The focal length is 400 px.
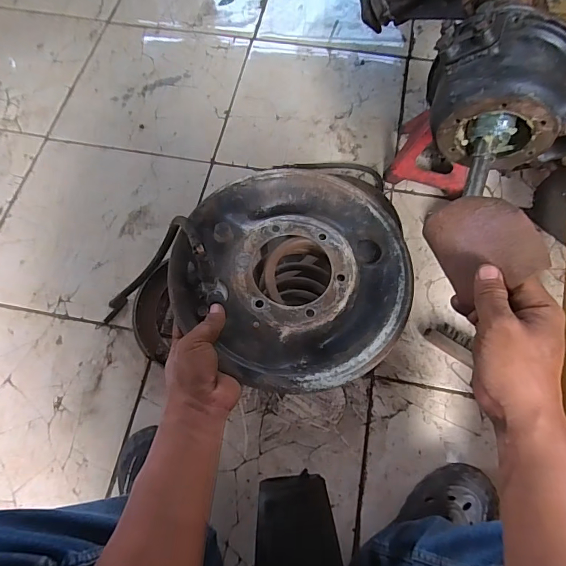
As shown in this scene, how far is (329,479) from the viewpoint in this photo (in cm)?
66.3

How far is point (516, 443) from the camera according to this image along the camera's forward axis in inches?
11.06

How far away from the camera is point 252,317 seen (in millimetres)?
436

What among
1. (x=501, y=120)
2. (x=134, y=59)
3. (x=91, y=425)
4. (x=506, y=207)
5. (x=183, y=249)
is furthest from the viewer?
(x=134, y=59)

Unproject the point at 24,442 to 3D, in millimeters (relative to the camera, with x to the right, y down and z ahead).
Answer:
(-450, 278, 695)

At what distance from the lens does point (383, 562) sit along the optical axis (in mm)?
518

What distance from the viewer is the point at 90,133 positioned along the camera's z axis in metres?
0.932

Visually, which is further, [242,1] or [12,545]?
[242,1]

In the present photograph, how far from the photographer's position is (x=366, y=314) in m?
0.456

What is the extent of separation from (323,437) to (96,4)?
1.237m

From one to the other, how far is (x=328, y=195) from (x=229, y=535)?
1.795 feet

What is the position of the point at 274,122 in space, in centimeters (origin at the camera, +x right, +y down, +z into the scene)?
(-2.0, -37.5, 93.3)

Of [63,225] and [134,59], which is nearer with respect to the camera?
[63,225]

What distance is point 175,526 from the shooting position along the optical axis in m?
0.308

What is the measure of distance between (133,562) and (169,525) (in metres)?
0.031

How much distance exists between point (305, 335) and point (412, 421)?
38.0 centimetres

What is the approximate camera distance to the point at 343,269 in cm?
46.5

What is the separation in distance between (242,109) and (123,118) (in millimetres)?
283

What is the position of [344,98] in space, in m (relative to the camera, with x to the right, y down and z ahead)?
(0.147, -0.438, 0.949)

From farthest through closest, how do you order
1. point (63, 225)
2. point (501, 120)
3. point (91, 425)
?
1. point (63, 225)
2. point (91, 425)
3. point (501, 120)

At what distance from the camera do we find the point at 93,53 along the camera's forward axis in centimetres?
102.3

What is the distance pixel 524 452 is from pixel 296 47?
1038mm

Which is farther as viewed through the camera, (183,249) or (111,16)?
(111,16)
